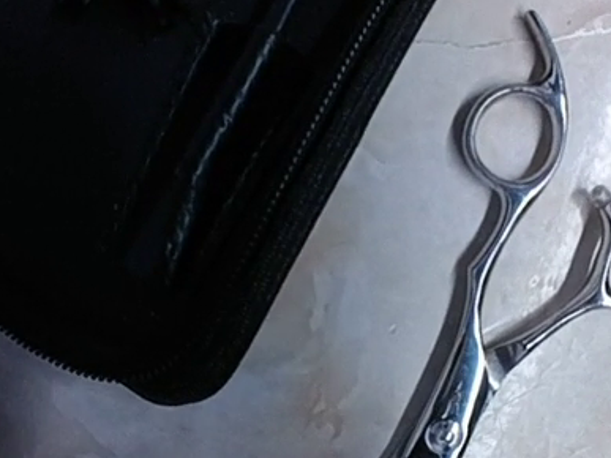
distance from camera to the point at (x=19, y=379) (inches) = 4.9
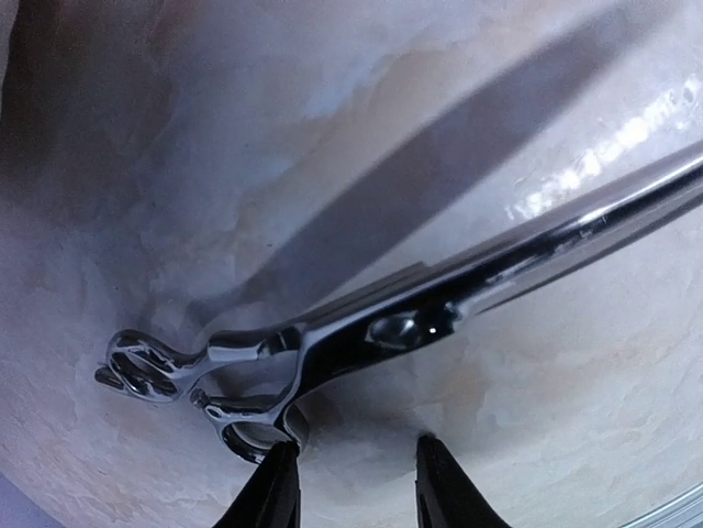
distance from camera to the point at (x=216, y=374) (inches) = 3.6
